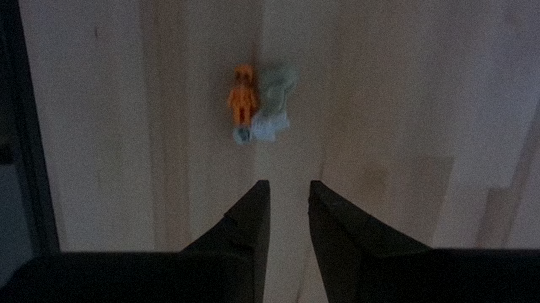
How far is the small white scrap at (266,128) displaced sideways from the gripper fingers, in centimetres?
left by 1.1
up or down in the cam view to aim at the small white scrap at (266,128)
up
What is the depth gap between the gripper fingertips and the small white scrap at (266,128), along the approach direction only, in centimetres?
6.2
